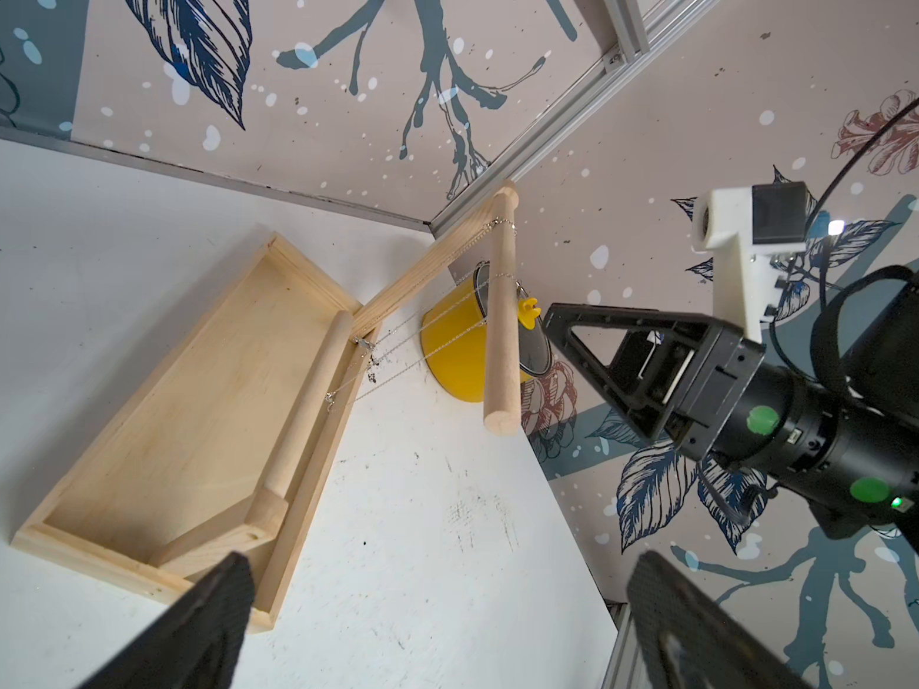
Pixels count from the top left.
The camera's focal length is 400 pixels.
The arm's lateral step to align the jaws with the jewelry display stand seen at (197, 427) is 19.3 cm to the left.
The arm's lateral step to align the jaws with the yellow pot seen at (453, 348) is 1.8 cm to the right.
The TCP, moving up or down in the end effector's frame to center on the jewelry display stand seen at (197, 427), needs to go 10.9 cm down.
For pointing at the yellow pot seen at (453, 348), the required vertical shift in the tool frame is down.
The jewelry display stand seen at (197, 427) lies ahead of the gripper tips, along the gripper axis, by 19.1 cm.
